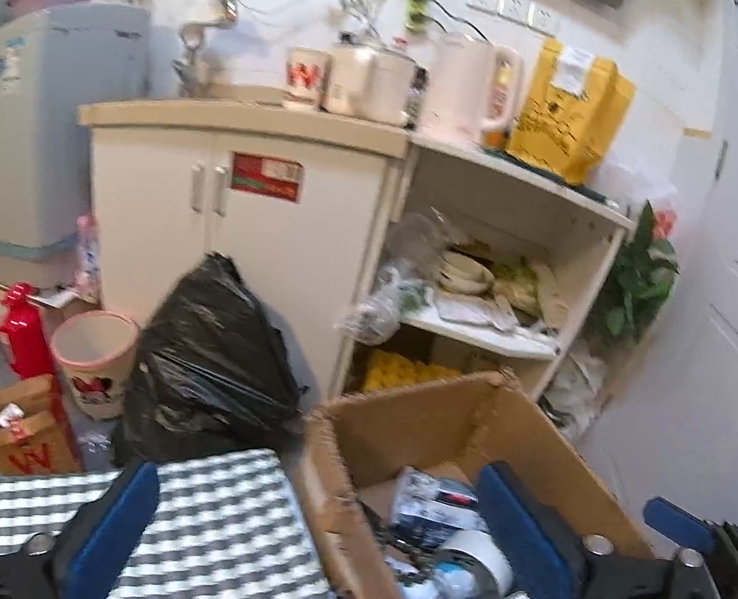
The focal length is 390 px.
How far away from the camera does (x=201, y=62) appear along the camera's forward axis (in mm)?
951

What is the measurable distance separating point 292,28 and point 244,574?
1202 millimetres

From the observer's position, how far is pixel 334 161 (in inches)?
26.34

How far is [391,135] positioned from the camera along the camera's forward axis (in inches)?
24.37

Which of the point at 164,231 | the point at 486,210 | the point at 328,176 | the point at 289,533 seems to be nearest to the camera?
the point at 289,533

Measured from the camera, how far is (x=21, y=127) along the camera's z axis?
0.571 meters

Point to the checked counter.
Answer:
[220,557]

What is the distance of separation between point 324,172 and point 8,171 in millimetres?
816

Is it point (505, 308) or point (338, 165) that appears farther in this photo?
point (505, 308)

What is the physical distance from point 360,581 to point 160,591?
157 mm

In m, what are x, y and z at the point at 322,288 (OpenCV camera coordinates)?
(-0.093, -0.022, 0.785)

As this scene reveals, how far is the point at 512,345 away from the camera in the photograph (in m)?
0.822

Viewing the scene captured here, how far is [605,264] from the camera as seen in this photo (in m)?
0.727

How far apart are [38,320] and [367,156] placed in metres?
0.891

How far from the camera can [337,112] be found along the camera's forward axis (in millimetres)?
678

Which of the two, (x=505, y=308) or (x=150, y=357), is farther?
(x=505, y=308)

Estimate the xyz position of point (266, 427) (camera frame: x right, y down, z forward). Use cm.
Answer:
(-20.8, 26.1, 74.8)

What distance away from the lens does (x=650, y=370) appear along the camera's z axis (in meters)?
0.863
